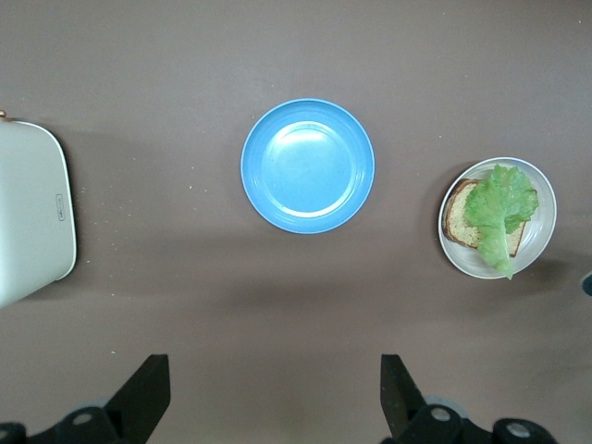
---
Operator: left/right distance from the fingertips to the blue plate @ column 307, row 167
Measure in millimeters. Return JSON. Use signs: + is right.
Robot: {"right_mm": 22}
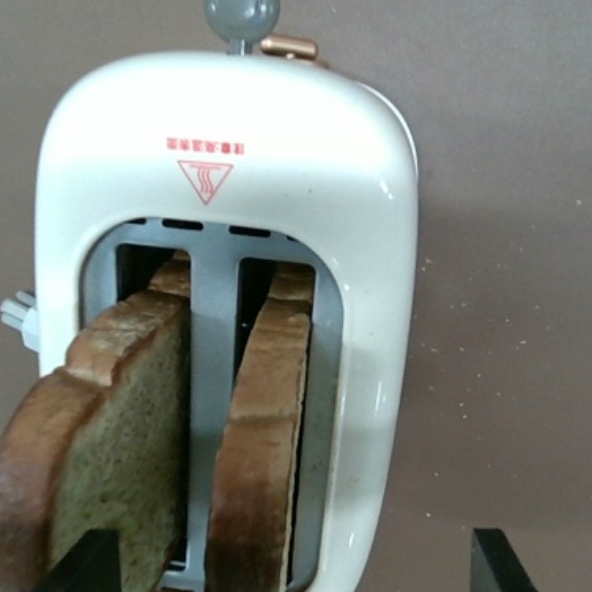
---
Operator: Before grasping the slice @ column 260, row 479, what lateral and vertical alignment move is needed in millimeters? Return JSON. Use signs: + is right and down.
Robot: {"right_mm": -8, "down_mm": -24}
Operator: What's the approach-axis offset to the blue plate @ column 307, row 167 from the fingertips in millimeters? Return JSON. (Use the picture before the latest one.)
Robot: {"value_mm": 397}
